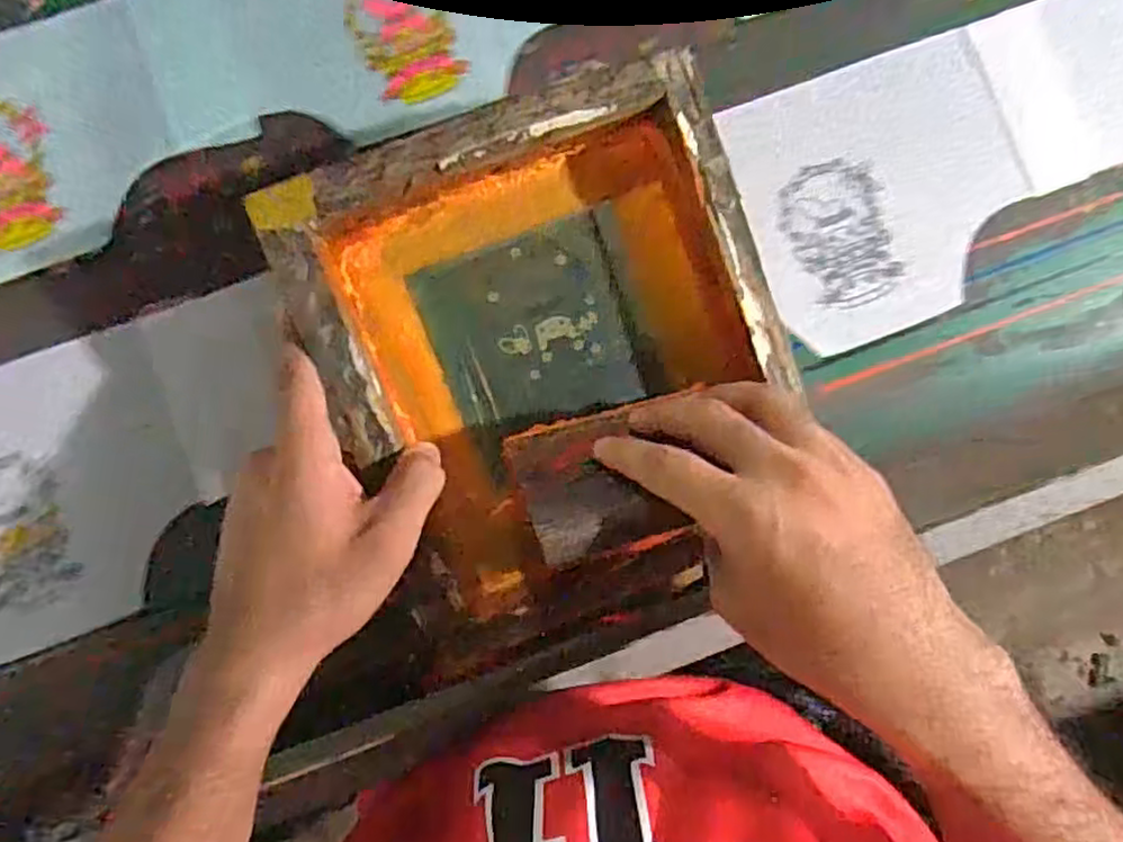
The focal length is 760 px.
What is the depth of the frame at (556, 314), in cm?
39.6
